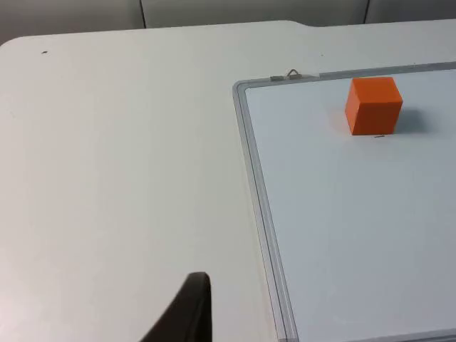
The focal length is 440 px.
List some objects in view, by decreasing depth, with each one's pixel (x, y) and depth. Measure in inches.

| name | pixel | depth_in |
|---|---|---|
| orange cube | [373, 105] | 19.9 |
| whiteboard | [358, 233] | 17.8 |

